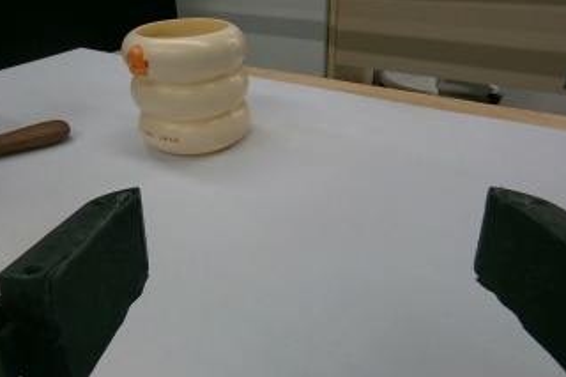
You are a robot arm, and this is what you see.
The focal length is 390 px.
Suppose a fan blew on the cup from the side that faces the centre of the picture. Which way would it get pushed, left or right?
Left.
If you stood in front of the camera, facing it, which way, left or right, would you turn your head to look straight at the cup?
Right.
